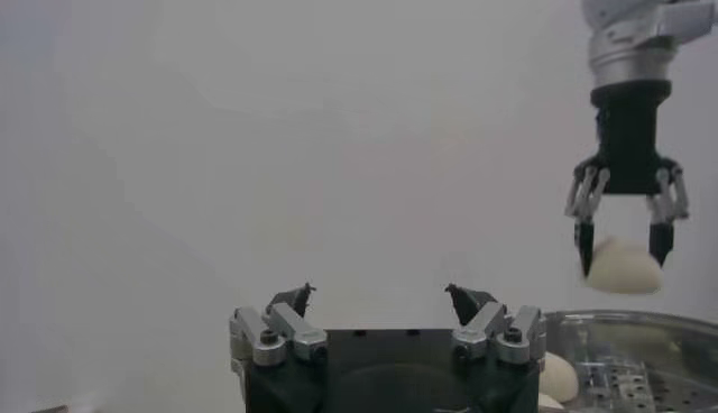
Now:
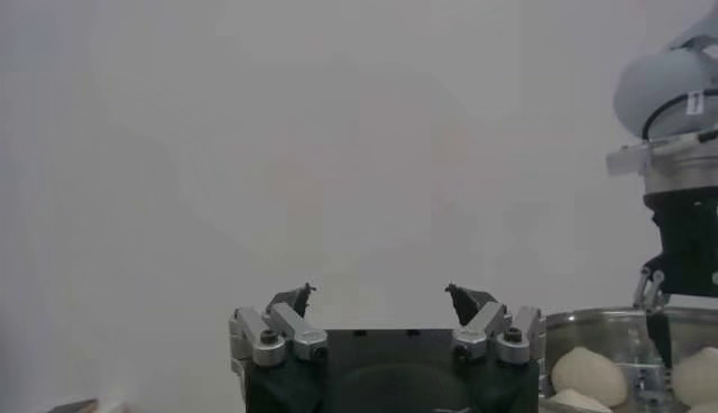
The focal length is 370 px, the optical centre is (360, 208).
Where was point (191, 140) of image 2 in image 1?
[170, 146]
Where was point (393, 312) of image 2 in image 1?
[367, 315]
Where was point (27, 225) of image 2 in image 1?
out of view
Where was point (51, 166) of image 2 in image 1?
[23, 169]
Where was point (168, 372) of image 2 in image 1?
[144, 375]
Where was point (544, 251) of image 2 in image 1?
[510, 258]
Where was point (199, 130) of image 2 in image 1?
[179, 136]
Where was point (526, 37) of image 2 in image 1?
[496, 57]
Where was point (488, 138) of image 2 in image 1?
[460, 151]
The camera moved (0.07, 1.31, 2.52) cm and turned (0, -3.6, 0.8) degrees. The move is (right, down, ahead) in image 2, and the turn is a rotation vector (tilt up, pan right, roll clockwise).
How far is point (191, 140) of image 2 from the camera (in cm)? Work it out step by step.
Match in image 1: (170, 146)
Lens distortion: small
With the camera's turn undone = (170, 146) rotated by (0, 3.6, -0.8) degrees = (198, 150)
Parallax in y = 150 - 140 = 10 px
Pixels from centre = 150 - 208 = -58 px
Depth = (focal length · move down - pixels from centre · move ahead) / parallax = (370 · 1.31 - (-58) · 2.52) / 10 = (484.7 - (-146.16)) / 10 = 630.86 / 10 = 63.1 cm
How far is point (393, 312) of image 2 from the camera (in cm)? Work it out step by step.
Match in image 1: (367, 315)
Lens distortion: small
With the camera's turn undone = (367, 315) rotated by (0, 3.6, -0.8) degrees = (392, 315)
Parallax in y = 315 - 312 = 3 px, too small to triangulate
Depth ≈ 65.4 cm
